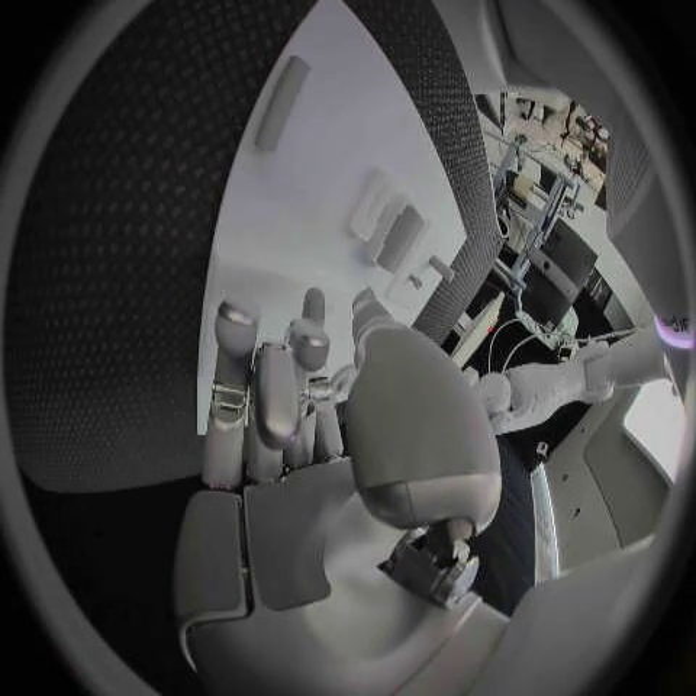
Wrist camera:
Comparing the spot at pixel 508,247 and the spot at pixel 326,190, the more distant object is the spot at pixel 508,247.
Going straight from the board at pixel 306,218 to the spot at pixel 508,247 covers 218.2 centimetres.
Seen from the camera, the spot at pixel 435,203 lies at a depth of 21.9 centimetres.
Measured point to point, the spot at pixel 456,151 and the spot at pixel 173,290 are 33.6 centimetres apart.
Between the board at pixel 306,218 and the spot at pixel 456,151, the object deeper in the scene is the spot at pixel 456,151.
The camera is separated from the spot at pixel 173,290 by 11.6 centimetres.
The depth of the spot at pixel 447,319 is 57.1 centimetres.
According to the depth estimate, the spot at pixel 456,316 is 61.7 centimetres from the camera.
